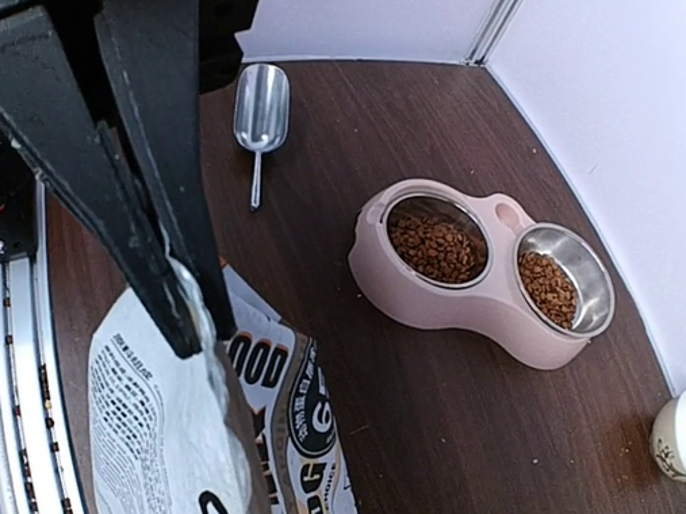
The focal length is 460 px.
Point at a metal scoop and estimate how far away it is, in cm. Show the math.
Pixel: (261, 119)
Opposite edges: (237, 137), (284, 137)
Apparent span = 284 - 237 = 47 px
Real span ≈ 5.0 cm
Distance from the camera = focal length × real span / apparent span = 460 × 5.0 / 47 = 48.9 cm
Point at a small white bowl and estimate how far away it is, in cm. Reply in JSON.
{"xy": [675, 441], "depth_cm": 37.6}
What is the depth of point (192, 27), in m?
0.077
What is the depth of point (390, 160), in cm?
53.6
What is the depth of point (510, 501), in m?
0.383
